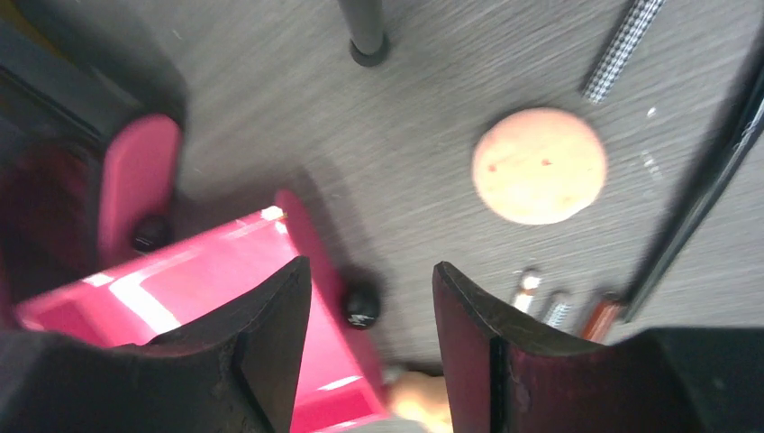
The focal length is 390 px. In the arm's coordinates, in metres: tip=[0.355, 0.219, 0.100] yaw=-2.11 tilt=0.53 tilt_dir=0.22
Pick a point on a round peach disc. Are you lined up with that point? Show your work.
Round peach disc: at (540, 161)
Where the gripper would land: (428, 186)
Offset right in the picture ~ 0.055 m
Offset up in the picture ~ 0.023 m
Picture right, in the arm's axes = (cos(yaw), sin(yaw)) = (cos(-2.11), sin(-2.11)) = (-0.513, -0.858)
Picture up, in the arm's axes = (-sin(yaw), cos(yaw)) = (0.858, -0.513)
Move = offset right * picture right + offset up * picture up = 0.055 * (-0.513, -0.858) + 0.023 * (0.858, -0.513) = (-0.008, -0.059) m
Target = tip + move = (0.355, 0.219) + (-0.008, -0.059) = (0.347, 0.160) m
Length of the move = sqrt((-0.008)**2 + (-0.059)**2) = 0.060 m
Lined up (within 0.02 m)? 0.060 >= 0.02, so no
